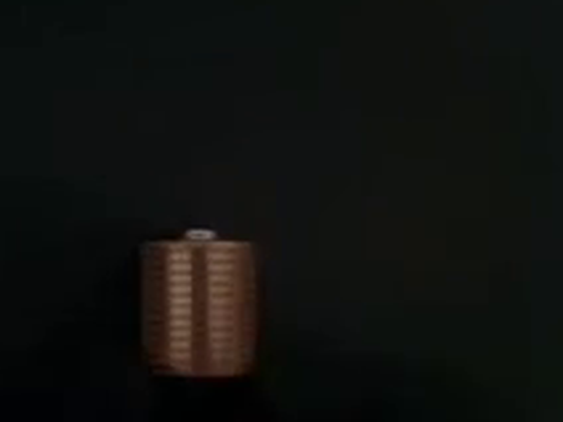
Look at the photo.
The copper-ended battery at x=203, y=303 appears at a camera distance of 96 mm.
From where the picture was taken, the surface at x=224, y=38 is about 112 mm away.
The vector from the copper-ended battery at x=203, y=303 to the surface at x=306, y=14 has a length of 42 mm.
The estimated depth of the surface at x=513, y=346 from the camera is 120 mm.
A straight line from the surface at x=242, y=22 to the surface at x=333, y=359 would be 45 mm long.
